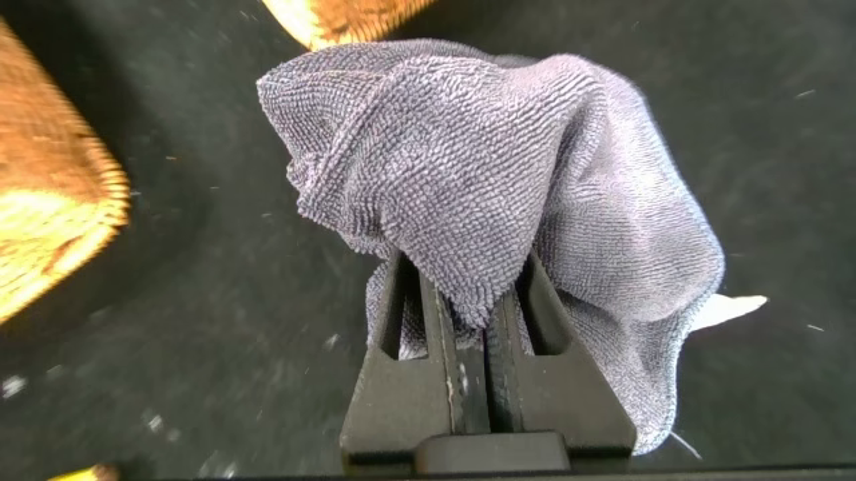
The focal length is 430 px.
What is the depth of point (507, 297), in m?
0.08
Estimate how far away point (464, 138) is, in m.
0.08
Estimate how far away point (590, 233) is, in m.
0.11
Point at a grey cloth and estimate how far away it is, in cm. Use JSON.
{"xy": [476, 155], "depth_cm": 8.0}
